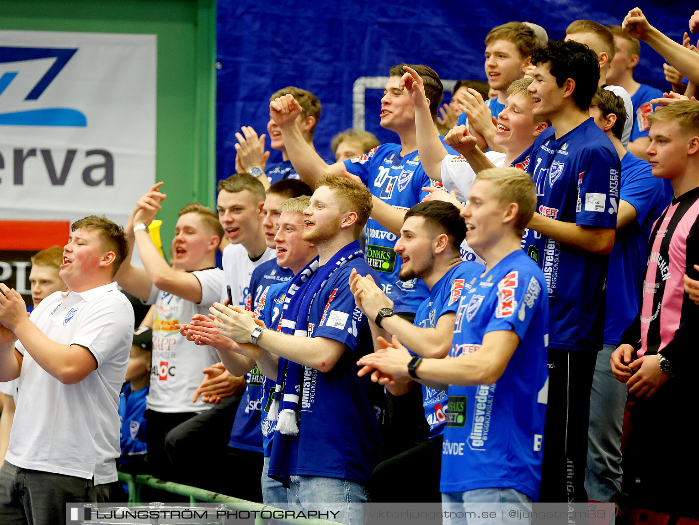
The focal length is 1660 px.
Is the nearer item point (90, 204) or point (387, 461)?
point (387, 461)

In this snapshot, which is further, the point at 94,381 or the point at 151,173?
the point at 151,173

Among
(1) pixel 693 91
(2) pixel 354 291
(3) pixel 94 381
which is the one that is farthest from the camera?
(1) pixel 693 91

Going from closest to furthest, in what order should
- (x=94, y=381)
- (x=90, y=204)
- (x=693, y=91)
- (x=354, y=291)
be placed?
(x=354, y=291), (x=94, y=381), (x=693, y=91), (x=90, y=204)

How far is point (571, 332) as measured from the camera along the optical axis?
277 inches

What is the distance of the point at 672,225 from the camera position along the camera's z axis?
7.74 metres

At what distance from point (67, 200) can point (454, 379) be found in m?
8.83

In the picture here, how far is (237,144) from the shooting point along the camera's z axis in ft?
39.9

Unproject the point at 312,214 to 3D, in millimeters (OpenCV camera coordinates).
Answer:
(-176, -223, 7788)

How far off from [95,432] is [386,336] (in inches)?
75.2

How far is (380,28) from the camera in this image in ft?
47.2

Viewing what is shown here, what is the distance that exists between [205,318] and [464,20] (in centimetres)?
778

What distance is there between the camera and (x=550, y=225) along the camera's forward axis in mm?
7067

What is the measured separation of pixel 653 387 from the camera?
736 centimetres

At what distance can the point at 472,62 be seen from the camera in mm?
14608

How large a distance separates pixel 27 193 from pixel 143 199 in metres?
4.08

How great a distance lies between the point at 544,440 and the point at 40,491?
2447 millimetres

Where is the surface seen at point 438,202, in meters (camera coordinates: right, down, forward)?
(0.38, -0.25, 7.05)

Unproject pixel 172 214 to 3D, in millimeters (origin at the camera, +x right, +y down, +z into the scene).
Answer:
(-1522, -413, 14249)

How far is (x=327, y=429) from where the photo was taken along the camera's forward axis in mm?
7199

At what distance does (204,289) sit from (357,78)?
13.9ft

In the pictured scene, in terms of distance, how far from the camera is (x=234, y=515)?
7.33 meters

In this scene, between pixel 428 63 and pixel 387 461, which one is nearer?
pixel 387 461
